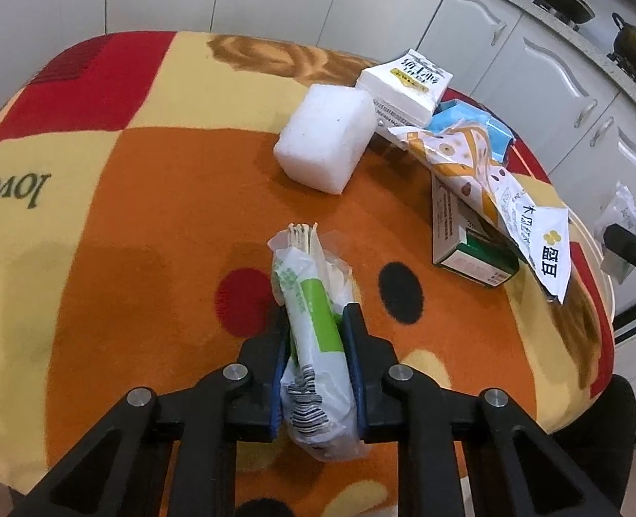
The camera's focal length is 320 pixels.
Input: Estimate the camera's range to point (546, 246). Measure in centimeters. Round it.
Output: 16 centimeters
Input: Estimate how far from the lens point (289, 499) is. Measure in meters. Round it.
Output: 0.10 meters
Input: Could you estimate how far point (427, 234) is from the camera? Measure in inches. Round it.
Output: 7 inches
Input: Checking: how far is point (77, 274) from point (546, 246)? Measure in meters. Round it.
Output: 0.26 meters
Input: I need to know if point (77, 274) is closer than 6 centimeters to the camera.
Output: no
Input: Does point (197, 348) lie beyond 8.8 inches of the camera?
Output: no
